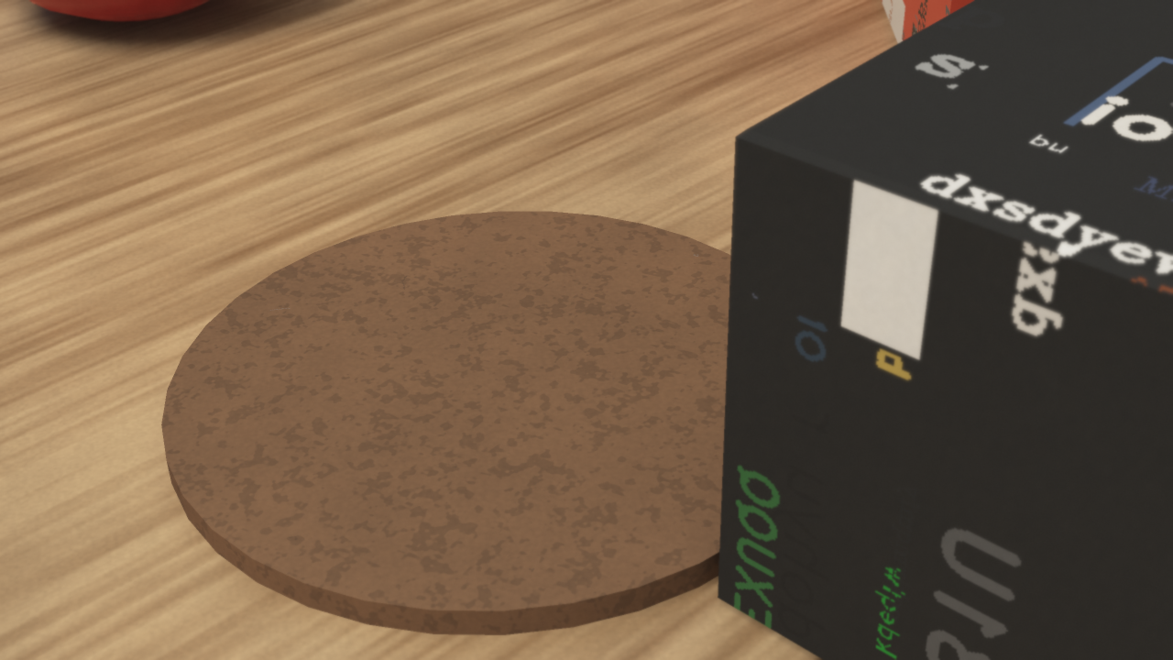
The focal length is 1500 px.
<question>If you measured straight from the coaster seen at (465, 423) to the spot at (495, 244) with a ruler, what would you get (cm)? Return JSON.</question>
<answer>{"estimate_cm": 4.9}</answer>
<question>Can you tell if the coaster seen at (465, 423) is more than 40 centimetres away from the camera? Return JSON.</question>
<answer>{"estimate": false}</answer>
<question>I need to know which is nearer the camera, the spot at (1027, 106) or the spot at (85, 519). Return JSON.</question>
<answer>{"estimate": "spot at (1027, 106)"}</answer>
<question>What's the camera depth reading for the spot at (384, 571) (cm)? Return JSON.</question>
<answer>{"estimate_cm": 18.3}</answer>
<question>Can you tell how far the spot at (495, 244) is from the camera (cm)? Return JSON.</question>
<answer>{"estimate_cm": 24.8}</answer>
